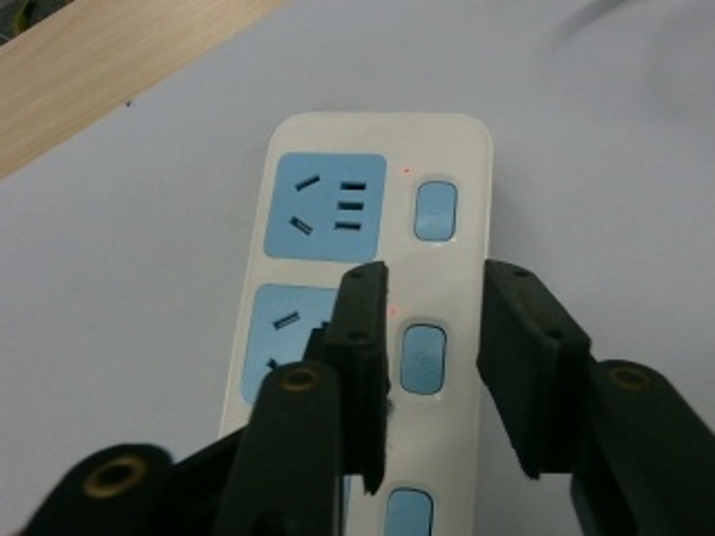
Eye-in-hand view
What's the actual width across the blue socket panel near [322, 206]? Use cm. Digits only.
3.4
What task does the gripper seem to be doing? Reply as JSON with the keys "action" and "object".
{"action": "reaching toward or positioning over", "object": "power strip"}
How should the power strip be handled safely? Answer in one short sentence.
Keep metal parts and liquids away from its socket slots.
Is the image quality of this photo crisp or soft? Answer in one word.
Soft
